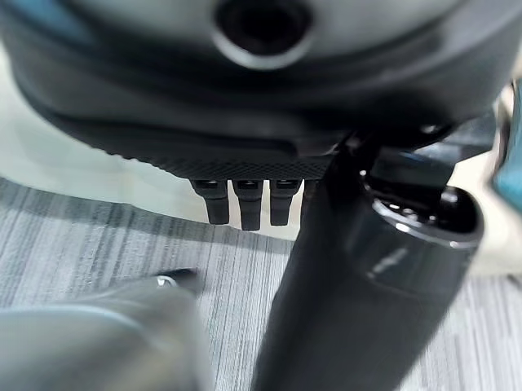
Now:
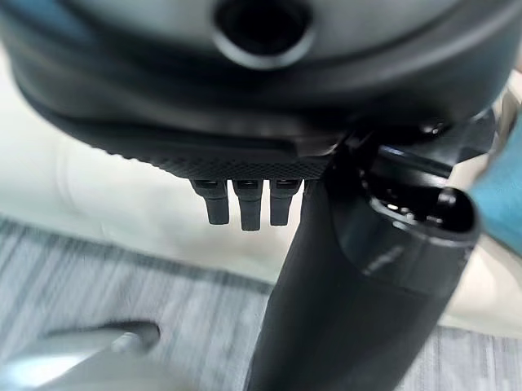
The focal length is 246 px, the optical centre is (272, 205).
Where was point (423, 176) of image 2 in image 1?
moved
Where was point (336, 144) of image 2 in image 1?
on the gripper
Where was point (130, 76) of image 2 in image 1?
on the gripper
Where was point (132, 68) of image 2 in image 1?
on the gripper
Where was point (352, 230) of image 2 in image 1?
on the gripper
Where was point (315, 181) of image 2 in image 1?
on the gripper
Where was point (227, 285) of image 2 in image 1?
hidden
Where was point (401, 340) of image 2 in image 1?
on the gripper
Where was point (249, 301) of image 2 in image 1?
hidden
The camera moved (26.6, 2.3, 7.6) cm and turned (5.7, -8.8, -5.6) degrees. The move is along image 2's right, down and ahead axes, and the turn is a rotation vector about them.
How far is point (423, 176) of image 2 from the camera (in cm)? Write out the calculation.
Match in image 1: it moved, so can't triangulate
Estimated depth: about 6.1 cm
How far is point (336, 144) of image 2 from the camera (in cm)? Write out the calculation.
Match in image 1: it moves with the camera, so can't triangulate
Estimated depth: about 6.5 cm
